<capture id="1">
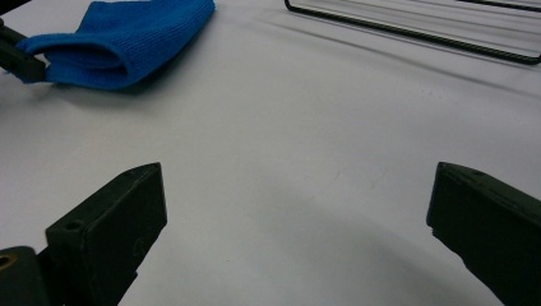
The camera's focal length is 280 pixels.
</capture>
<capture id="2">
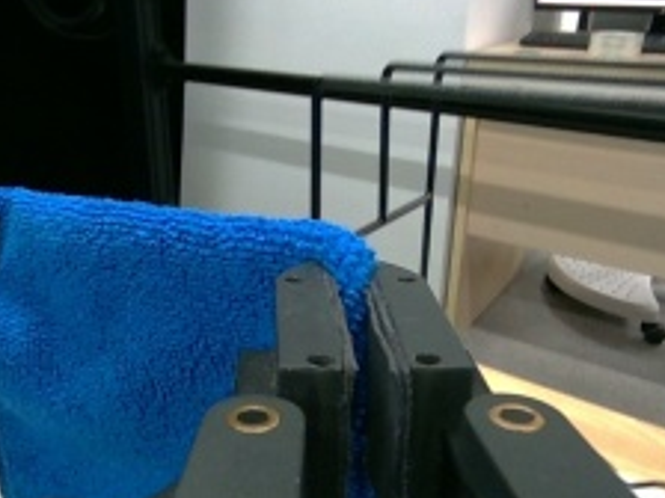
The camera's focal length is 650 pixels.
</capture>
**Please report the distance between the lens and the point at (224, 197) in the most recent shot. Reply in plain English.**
The photo places the point at (224, 197) in the most recent shot at a depth of 1959 millimetres.

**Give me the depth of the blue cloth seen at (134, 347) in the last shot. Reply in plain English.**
Along the camera's viewing axis, the blue cloth seen at (134, 347) in the last shot is 159 millimetres out.

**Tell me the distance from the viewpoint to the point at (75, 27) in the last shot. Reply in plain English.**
Along the camera's viewing axis, the point at (75, 27) in the last shot is 1528 millimetres out.

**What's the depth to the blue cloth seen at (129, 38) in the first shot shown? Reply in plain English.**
The blue cloth seen at (129, 38) in the first shot shown lies at roughly 209 millimetres from the camera.

